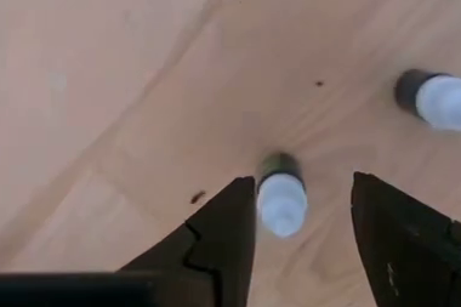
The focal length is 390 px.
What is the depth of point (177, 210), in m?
0.172
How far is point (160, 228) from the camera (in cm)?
17.4
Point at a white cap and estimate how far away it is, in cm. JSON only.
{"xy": [280, 203], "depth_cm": 12.8}
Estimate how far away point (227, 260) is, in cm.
6.6
